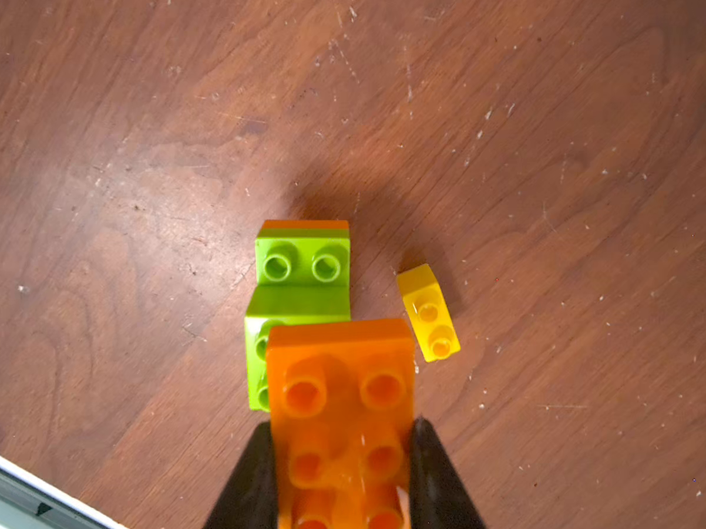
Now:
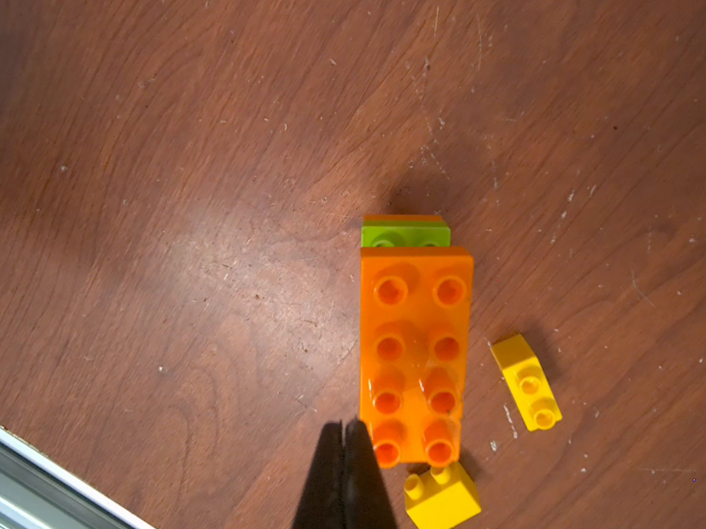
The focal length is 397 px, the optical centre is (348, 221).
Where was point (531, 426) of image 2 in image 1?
[429, 356]
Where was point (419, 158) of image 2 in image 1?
[326, 54]
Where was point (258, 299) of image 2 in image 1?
[138, 211]
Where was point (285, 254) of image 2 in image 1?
[168, 158]
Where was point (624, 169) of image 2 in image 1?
[544, 89]
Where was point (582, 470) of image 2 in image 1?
[482, 406]
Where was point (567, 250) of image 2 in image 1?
[481, 174]
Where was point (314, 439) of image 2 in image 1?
[204, 371]
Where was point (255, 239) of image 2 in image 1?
[132, 138]
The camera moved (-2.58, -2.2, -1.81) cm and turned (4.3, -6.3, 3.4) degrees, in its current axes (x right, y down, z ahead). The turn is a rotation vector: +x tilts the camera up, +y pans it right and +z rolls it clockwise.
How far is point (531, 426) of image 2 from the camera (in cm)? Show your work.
In image 1: (429, 356)
Lens distortion: small, but non-square pixels can throw off triangulation
Depth ≈ 17.7 cm
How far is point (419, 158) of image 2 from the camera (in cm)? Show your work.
In image 1: (326, 54)
Lens distortion: small, but non-square pixels can throw off triangulation
Depth ≈ 17.5 cm
